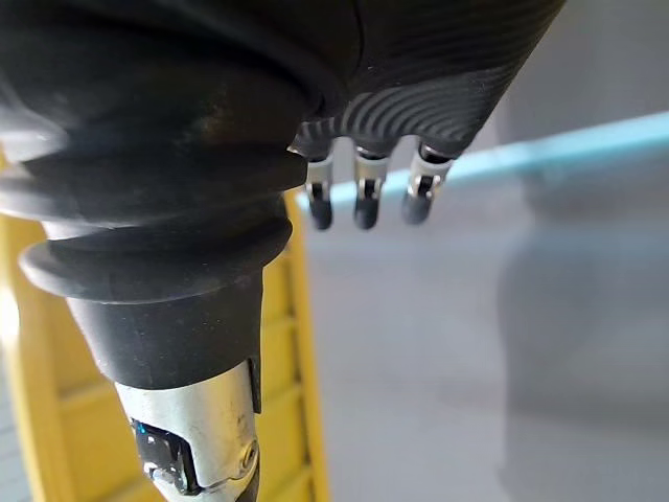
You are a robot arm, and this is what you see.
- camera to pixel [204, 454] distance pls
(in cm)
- Approximately 7.3 cm
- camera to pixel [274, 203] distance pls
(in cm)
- Approximately 6.0 cm
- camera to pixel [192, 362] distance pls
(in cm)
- Approximately 6.0 cm
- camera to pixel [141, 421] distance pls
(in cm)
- Approximately 6.4 cm
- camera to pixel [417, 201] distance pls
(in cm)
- Approximately 17.9 cm
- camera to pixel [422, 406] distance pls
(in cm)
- Approximately 53.0 cm
